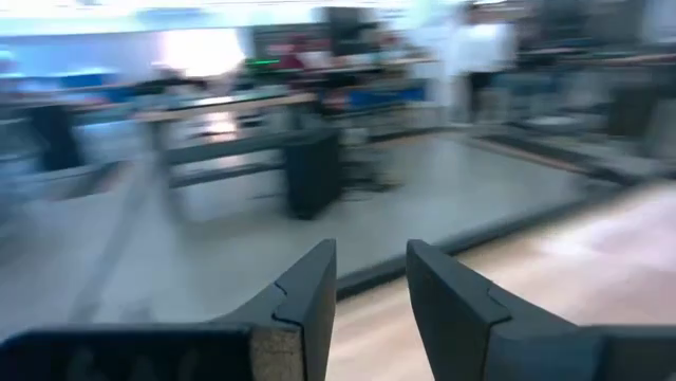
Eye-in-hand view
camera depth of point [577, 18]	3.6 metres
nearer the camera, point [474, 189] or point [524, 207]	point [524, 207]
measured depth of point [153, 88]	2.7 metres
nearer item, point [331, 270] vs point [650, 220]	point [331, 270]
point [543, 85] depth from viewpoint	4.0 metres
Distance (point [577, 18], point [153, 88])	4.2 metres
